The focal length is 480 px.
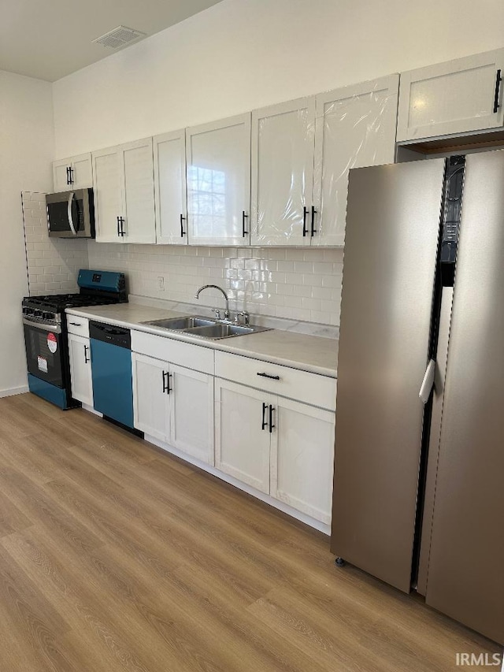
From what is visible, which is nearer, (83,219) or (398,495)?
(398,495)

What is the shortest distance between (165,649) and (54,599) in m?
0.59

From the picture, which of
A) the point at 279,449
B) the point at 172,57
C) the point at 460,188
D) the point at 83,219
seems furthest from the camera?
the point at 83,219

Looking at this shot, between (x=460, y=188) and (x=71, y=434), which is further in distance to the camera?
(x=71, y=434)

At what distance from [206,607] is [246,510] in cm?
77

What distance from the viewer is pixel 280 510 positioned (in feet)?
9.09

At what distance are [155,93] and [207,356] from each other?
7.25 ft

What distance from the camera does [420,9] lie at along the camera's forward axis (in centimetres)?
222

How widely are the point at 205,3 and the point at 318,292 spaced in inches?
80.7

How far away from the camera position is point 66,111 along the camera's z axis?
184 inches

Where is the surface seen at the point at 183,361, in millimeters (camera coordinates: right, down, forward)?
(-452, 165, 3127)

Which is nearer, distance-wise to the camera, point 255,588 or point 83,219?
point 255,588

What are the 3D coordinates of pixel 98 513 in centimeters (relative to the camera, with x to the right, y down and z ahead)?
(-88, 102, 275)

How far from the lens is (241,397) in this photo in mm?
2777

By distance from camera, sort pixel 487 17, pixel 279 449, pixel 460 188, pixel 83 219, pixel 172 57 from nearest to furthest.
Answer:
pixel 460 188 < pixel 487 17 < pixel 279 449 < pixel 172 57 < pixel 83 219

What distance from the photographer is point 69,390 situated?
4.35m

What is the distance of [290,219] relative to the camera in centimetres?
270

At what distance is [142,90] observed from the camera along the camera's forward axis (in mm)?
3840

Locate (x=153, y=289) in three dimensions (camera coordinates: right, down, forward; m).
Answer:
(-0.91, -0.43, 4.39)

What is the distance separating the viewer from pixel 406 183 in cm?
184

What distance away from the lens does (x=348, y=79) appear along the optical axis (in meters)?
2.53

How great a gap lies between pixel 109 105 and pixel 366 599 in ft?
13.8

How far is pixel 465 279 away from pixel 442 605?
4.30ft
